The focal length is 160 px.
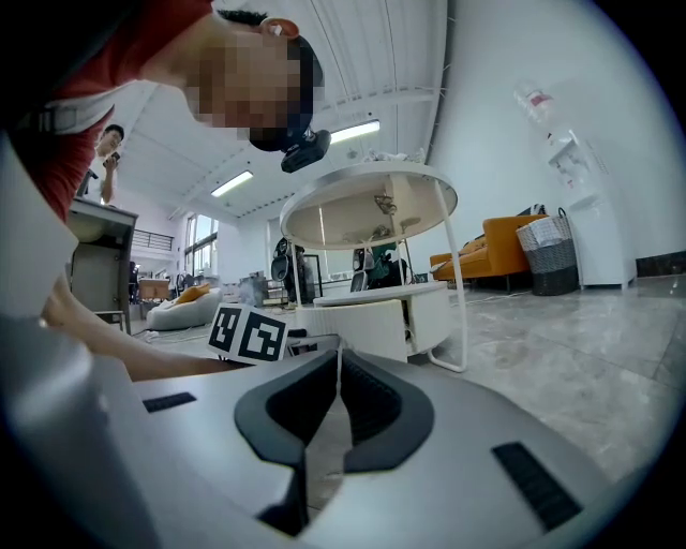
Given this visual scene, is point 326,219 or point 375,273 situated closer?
point 326,219

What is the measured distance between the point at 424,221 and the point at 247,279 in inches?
167.37

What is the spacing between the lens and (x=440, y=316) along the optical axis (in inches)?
14.07

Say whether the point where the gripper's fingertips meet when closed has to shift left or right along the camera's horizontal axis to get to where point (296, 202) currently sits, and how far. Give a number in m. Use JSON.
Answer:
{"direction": "left", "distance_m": 0.102}

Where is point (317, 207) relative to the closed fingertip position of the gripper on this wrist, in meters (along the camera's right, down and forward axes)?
(-0.057, -0.216, 0.281)

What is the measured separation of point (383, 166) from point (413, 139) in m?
3.536

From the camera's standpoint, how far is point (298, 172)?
10.557 feet

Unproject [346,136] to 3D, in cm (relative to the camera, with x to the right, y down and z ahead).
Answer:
(5.2, -209.0, 206.8)

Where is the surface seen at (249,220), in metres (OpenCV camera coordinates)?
(-2.939, -1.633, 4.533)

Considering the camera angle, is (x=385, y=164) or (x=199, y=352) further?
(x=199, y=352)

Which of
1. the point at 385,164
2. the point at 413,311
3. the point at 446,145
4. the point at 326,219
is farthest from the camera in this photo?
the point at 446,145

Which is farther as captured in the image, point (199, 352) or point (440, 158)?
point (440, 158)

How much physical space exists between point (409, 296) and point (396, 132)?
3422 millimetres

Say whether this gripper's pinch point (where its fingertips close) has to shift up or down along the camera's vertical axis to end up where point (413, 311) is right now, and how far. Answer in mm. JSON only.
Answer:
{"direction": "down", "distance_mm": 33}

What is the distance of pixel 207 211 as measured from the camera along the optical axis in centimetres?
353.9

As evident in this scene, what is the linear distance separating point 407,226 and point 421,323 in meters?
0.407

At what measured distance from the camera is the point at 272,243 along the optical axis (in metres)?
4.337

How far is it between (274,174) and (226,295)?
10.990 feet

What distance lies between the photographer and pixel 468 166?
1.643 m

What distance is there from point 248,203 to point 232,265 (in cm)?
204.3

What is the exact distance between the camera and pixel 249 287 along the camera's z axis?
12.288ft

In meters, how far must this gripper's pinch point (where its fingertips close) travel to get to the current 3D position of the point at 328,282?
3.862

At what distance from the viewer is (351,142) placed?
8.423 ft

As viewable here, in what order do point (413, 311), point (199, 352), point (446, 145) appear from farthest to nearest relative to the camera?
point (446, 145) > point (199, 352) > point (413, 311)

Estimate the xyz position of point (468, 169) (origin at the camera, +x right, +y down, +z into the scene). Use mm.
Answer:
(1715, -1403, 1667)

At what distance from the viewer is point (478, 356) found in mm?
318

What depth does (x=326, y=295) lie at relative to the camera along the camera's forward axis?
3729 millimetres
